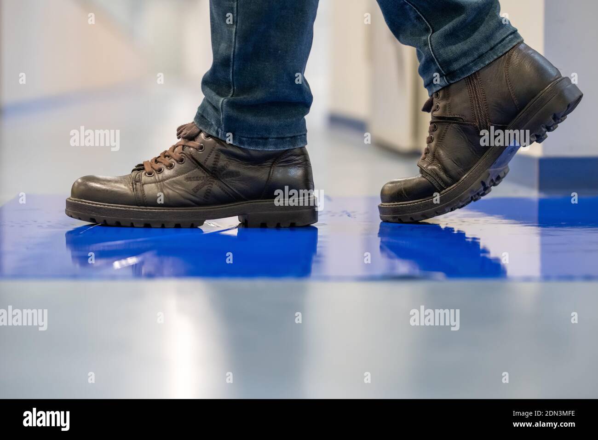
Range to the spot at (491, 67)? 47 inches
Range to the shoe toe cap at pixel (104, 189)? 48 inches
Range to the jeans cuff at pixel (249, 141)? 48 inches
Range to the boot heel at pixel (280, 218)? 49 inches
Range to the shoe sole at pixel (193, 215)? 49 inches
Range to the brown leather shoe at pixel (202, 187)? 49 inches
